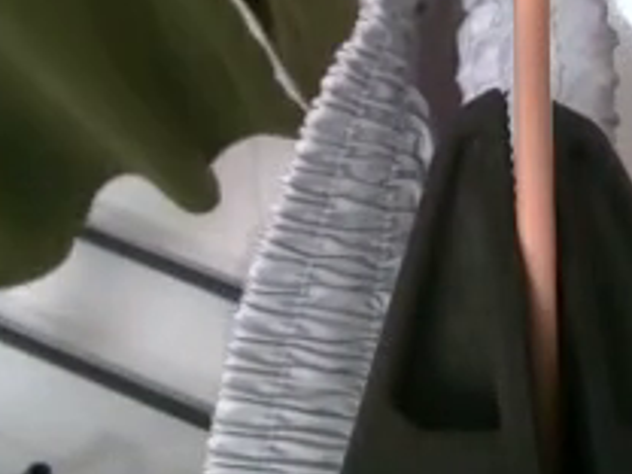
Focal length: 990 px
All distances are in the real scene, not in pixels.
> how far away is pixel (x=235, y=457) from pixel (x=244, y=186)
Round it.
3 feet
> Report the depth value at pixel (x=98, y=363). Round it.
4 feet
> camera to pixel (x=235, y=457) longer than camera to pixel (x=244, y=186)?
No
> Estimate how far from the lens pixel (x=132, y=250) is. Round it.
4 feet
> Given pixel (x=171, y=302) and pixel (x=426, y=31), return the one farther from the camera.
Pixel (x=171, y=302)
